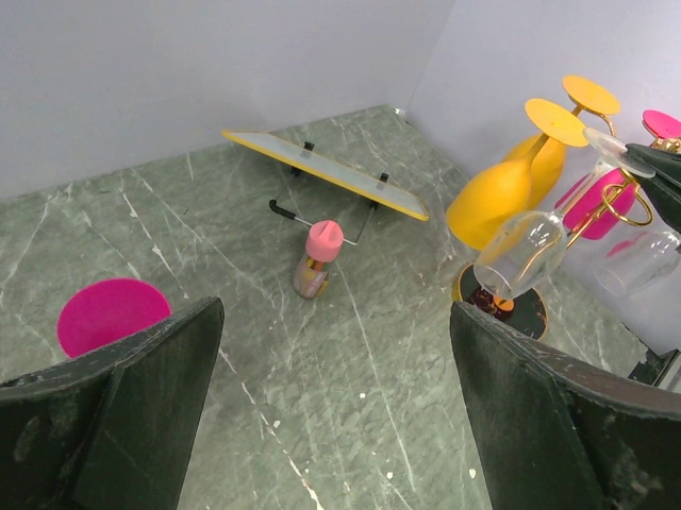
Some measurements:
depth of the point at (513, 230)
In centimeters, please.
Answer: 42.4 cm.
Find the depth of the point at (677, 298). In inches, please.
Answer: 26.8 in.
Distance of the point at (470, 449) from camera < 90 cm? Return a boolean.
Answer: True
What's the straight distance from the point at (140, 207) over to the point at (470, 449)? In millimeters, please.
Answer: 554 mm.
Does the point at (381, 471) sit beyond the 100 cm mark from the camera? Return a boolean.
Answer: False
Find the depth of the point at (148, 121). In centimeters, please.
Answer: 60.1 cm.
